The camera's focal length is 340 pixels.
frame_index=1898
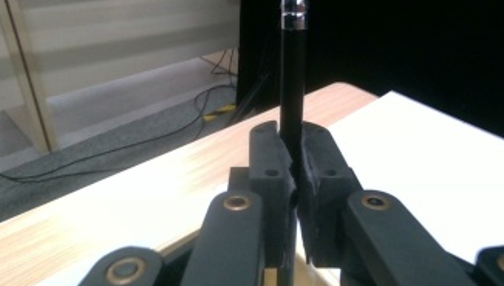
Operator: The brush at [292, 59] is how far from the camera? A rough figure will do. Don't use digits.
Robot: nine centimetres
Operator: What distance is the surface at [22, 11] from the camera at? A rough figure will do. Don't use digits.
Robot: one hundred four centimetres
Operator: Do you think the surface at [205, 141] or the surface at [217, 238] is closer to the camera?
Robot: the surface at [217, 238]
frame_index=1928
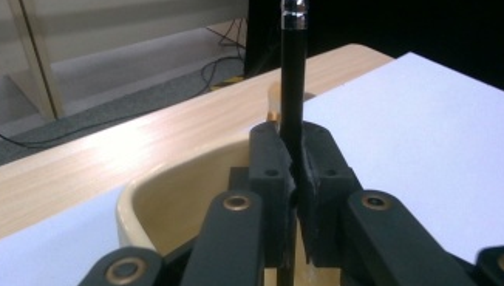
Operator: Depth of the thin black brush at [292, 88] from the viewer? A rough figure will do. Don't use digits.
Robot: nine centimetres
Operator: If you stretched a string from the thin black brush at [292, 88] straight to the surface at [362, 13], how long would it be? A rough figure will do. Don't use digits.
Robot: one hundred twenty centimetres
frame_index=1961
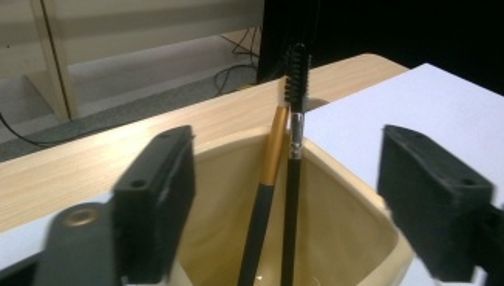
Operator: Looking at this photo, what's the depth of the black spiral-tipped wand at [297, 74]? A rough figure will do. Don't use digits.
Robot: thirteen centimetres
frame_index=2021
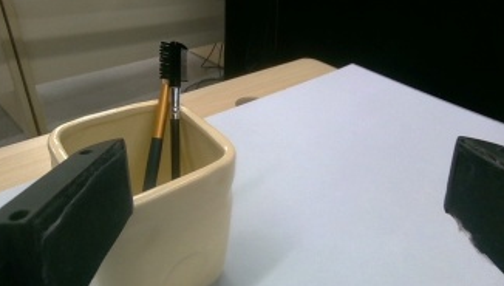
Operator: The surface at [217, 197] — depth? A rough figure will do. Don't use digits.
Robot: eighteen centimetres
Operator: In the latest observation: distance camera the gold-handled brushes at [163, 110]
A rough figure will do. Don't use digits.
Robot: twenty-two centimetres
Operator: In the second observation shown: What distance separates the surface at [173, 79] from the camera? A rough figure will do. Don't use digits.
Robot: one hundred seventy-one centimetres
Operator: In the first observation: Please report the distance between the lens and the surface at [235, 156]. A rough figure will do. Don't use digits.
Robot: forty-two centimetres
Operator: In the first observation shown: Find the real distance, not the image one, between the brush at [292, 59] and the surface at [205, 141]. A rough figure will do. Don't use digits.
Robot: thirty-seven centimetres
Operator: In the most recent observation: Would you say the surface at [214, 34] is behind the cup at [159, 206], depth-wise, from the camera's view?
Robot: yes
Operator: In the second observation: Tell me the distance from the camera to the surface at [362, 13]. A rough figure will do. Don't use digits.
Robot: one hundred fourteen centimetres
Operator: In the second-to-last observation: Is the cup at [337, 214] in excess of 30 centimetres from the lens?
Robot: no
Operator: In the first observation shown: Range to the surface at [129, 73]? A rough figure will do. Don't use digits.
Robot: one hundred forty-three centimetres
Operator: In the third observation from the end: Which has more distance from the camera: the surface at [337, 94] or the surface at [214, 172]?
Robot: the surface at [337, 94]
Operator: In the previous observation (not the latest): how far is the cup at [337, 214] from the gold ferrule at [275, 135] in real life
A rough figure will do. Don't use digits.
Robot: four centimetres
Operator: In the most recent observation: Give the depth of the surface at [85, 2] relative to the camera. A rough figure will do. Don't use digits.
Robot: one hundred twenty-five centimetres
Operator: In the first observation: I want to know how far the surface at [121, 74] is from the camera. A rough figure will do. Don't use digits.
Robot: one hundred forty-one centimetres
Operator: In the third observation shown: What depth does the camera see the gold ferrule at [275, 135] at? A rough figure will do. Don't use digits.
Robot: fifteen centimetres
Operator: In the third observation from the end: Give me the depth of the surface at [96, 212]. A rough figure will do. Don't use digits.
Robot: twenty-five centimetres
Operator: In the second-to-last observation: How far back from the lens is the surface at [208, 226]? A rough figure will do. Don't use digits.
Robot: sixteen centimetres
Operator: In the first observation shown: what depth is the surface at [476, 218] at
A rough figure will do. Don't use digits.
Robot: thirty-five centimetres
